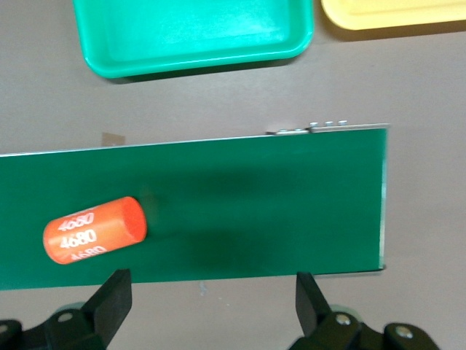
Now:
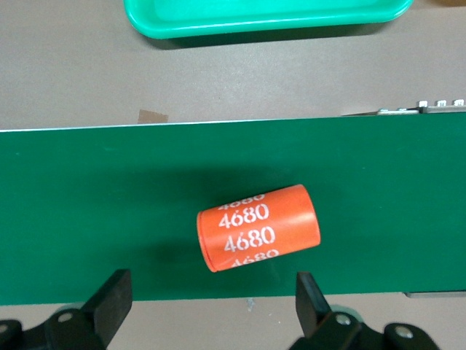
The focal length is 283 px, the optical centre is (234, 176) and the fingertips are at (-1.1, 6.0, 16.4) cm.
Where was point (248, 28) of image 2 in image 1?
[185, 67]
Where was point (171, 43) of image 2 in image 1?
[124, 79]
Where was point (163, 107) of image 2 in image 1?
[121, 130]
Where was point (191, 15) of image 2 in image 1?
[138, 56]
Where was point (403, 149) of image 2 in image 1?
[298, 161]
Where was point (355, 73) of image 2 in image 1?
[274, 97]
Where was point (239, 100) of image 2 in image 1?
[182, 122]
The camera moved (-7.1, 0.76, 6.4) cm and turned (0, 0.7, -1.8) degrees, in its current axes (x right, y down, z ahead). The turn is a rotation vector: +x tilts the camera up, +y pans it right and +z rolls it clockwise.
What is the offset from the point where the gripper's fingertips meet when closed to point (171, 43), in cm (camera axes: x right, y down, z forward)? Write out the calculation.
In image 1: (124, 79)
Lens distortion: small
Corrected for the turn = (124, 79) rotated by (0, -0.7, 1.8) degrees = (123, 75)
Parallax in x = 123 - 171 = -48 px
Pixels from centre = 123 - 234 = -111 px
Depth = (focal length * move right - pixels from centre * move ahead) / parallax = (283 * (-7.1) - (-111) * 6.4) / (-48) = (-2009.3 - (-710.4)) / (-48) = -1298.9 / (-48) = 27.1 cm
Right of the camera = (x - centre x) * depth / focal length = (171 - 234) * 27.1 / 283 = -6.0 cm
Down from the camera = (y - centre y) * depth / focal length = (43 - 176) * 27.1 / 283 = -12.7 cm
Offset = (right, down, depth) - fingertips = (-6.0, -12.7, 27.1) - (-1.1, 6.0, 16.4) = (-4.9, -18.7, 10.7) cm
Between the fingers? no
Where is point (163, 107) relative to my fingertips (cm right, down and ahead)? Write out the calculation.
In image 1: (121, 130)
Lens distortion: small
Corrected for the turn = (121, 130) rotated by (0, -0.7, 1.8) degrees = (118, 126)
Parallax in x = 118 - 163 = -45 px
Pixels from centre = 118 - 234 = -116 px
Depth = (focal length * move right - pixels from centre * move ahead) / parallax = (283 * (-7.1) - (-116) * 6.4) / (-45) = (-2009.3 - (-742.4)) / (-45) = -1266.9 / (-45) = 28.2 cm
Right of the camera = (x - centre x) * depth / focal length = (163 - 234) * 28.2 / 283 = -7.1 cm
Down from the camera = (y - centre y) * depth / focal length = (107 - 176) * 28.2 / 283 = -6.9 cm
Offset = (right, down, depth) - fingertips = (-7.1, -6.9, 28.2) - (-1.1, 6.0, 16.4) = (-6.0, -12.9, 11.8) cm
Between the fingers? no
